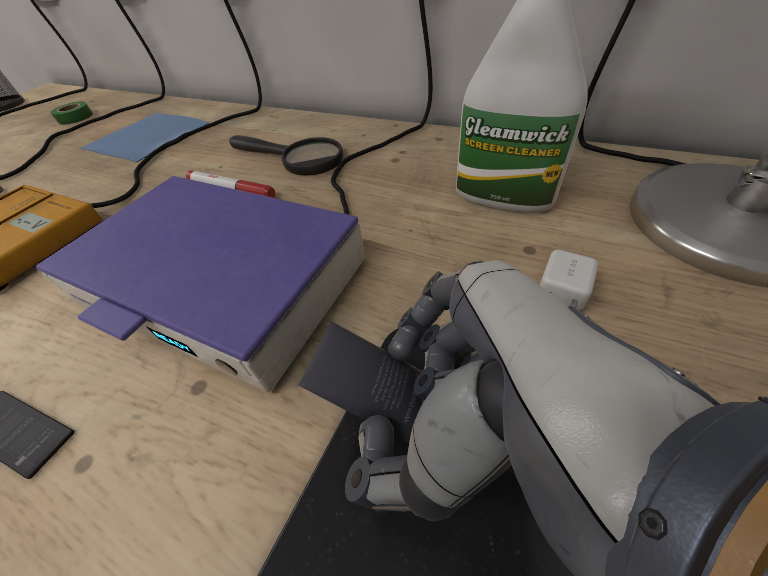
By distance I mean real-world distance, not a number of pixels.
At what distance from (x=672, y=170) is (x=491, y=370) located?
404 millimetres

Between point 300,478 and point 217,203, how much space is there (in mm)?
251

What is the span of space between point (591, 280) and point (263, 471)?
0.27 metres

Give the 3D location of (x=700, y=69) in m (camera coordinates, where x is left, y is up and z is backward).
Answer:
(-0.338, 0.233, -0.368)

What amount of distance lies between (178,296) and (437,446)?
224 mm

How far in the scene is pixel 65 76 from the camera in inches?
33.34

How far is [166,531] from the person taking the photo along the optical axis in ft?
0.65

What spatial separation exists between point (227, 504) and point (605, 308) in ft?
0.98

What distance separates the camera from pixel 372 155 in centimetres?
47.4

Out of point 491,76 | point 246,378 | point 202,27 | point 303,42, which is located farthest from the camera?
point 202,27

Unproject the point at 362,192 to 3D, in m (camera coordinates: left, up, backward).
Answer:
(0.026, 0.115, -0.415)

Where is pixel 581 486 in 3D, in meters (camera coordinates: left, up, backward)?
(-0.036, -0.036, -0.063)

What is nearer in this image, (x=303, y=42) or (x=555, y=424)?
(x=555, y=424)

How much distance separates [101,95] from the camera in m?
0.76

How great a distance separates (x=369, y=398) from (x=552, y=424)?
0.352 feet

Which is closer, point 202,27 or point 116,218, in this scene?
point 116,218

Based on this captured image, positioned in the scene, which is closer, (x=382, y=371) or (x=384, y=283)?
(x=382, y=371)

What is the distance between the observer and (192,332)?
0.22 m

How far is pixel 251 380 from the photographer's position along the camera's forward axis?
0.779ft

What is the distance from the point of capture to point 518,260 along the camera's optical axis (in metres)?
0.32

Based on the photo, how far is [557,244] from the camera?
326 millimetres

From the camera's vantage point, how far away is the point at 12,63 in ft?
2.97

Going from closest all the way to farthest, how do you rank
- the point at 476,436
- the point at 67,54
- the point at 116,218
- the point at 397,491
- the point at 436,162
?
the point at 476,436, the point at 397,491, the point at 116,218, the point at 436,162, the point at 67,54
